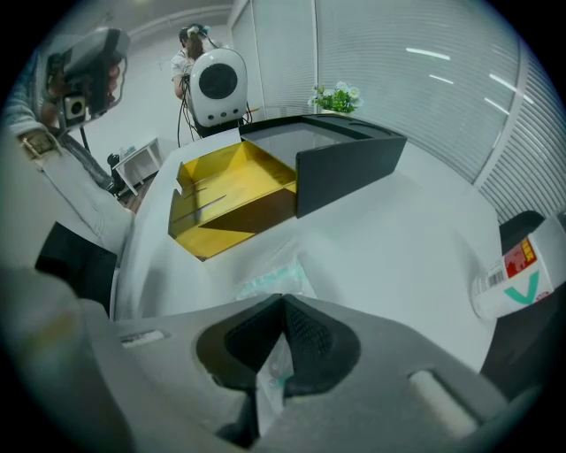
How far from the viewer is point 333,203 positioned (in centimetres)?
17.9

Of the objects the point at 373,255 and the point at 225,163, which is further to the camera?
the point at 225,163

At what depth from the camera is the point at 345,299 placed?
10.5 cm

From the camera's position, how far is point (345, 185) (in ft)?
0.549

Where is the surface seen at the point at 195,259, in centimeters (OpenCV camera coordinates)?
(-10.5, 3.7, 13.7)

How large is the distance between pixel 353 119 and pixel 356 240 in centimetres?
29.5

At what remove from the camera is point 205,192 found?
0.689 ft

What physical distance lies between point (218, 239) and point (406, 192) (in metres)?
0.310

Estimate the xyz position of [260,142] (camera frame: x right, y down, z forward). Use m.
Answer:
(-0.037, -0.129, 0.179)

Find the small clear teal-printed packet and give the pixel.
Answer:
[271, 379]

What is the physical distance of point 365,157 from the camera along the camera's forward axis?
0.488 ft

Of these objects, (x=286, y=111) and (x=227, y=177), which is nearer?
(x=227, y=177)

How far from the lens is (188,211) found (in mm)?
158

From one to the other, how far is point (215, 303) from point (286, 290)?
2.71 inches

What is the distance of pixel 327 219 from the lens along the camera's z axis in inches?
6.39

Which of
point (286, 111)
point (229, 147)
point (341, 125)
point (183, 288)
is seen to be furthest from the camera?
point (286, 111)

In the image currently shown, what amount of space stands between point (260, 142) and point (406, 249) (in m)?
0.250

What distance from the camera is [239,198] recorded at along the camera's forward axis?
0.190m
